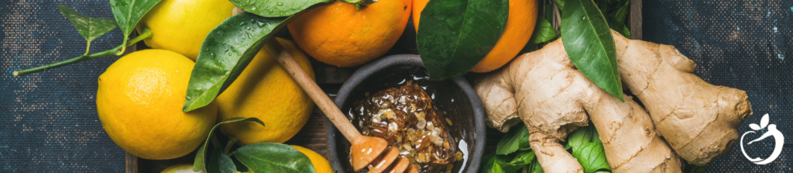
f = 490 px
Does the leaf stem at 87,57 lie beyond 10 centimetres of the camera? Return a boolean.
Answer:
true
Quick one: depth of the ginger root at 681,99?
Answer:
28.6 centimetres
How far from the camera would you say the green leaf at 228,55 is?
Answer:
29.2 centimetres
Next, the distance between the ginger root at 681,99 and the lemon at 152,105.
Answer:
31.4 centimetres
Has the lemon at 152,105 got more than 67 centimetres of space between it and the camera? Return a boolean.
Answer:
false
